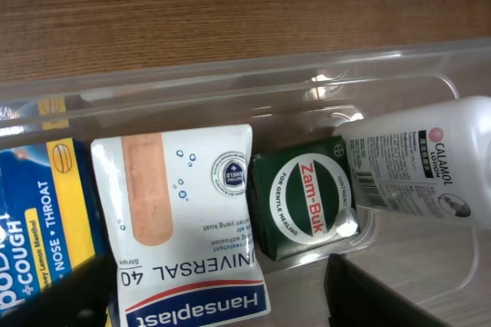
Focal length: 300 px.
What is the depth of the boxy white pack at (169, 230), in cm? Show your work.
Actual size ≈ 7.2 cm
Edge pixels: (109, 237), (249, 222)
Size in the image = √((249 - 109)² + (237 - 222)²) = 141 px
Distance from the camera = focal length · actual size / size in the image = 300 · 7.2 / 141 = 15.3 cm
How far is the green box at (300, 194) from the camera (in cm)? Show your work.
Actual size ≈ 6.2 cm
Edge pixels: (290, 148), (313, 247)
Size in the image = √((313 - 290)² + (247 - 148)²) = 102 px
Distance from the camera = focal length · actual size / size in the image = 300 · 6.2 / 102 = 18.2 cm
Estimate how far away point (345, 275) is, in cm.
8.0
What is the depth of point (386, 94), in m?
0.227
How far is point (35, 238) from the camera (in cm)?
14.1
